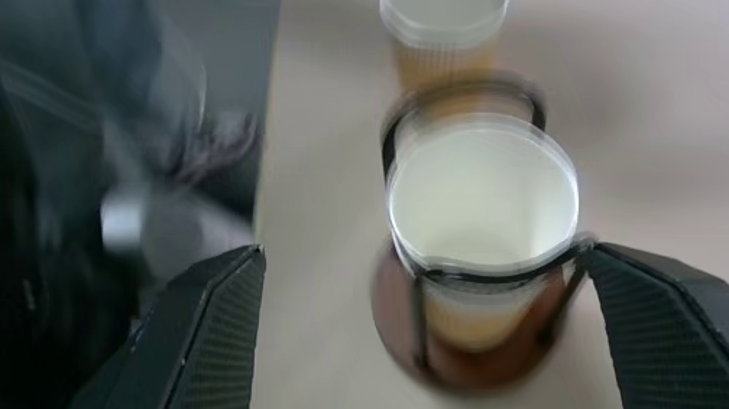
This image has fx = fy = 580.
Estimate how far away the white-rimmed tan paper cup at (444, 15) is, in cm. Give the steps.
Real size ≈ 7.0 cm
Endpoints: (388, 30), (508, 0)
Size in pixels = √((508 − 388)² + (30 − 0)²) = 124 px
Distance from the camera = focal length × real size ÷ size in pixels = 580 × 7.0 ÷ 124 = 32.7 cm
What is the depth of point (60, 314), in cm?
37.7
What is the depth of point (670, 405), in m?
0.07
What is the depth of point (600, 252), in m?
0.10
